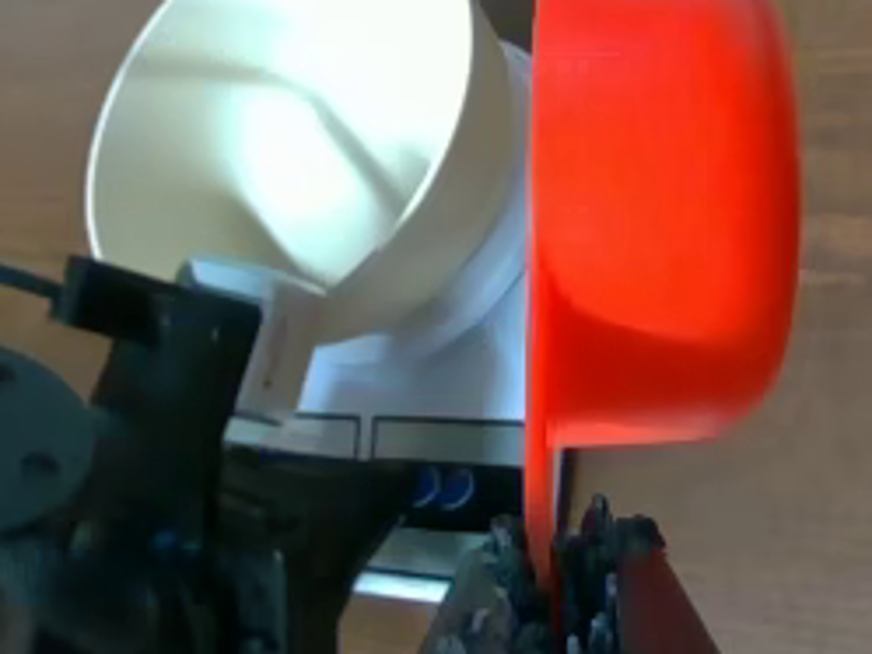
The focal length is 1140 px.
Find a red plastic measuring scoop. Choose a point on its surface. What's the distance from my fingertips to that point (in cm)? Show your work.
Where the fingertips would meet: pixel (525, 637), depth ≈ 9.5 cm
Red plastic measuring scoop: pixel (660, 50), depth ≈ 9.6 cm
Ahead = object depth - fingertip depth = 9.6 - 9.5 = 0.1 cm
Right of the fingertips ≈ 1.1 cm
Down from the fingertips ≈ -4.9 cm
Distance = √(ahead² + right² + down²) = √(0.1² + 1.1² + (-4.9)²) = 5.0 cm
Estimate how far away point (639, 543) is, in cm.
8.6
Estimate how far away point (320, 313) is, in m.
0.344
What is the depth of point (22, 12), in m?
0.687
